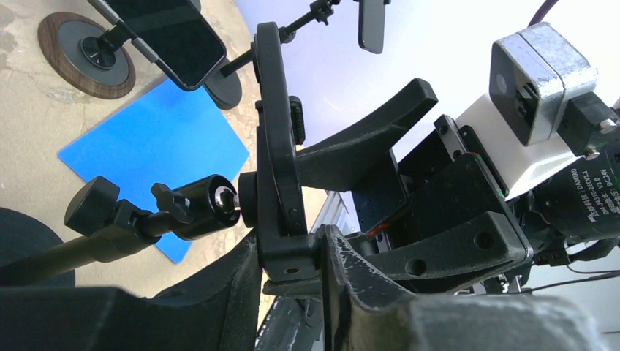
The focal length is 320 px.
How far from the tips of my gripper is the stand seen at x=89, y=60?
31.8 cm

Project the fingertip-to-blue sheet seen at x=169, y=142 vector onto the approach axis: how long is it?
21.2 cm

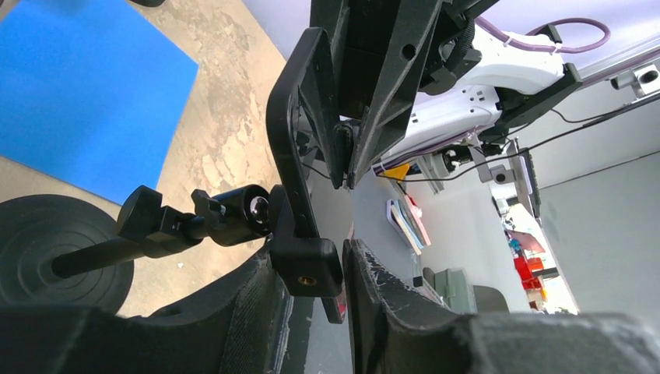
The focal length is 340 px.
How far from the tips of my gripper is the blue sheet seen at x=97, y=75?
32.3 cm

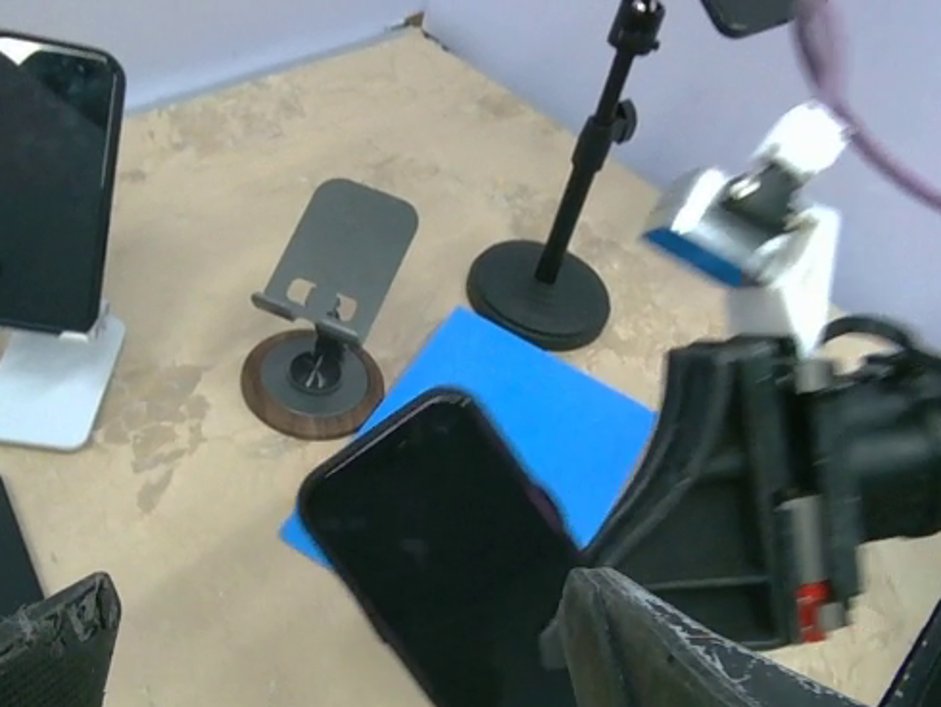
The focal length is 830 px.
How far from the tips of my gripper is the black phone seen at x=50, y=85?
39.1 cm

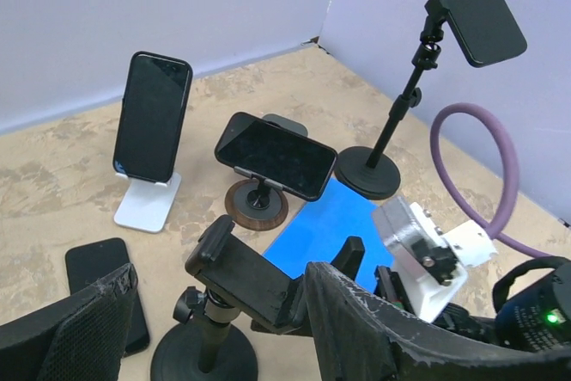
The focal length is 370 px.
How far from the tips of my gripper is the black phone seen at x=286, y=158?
34.0 cm

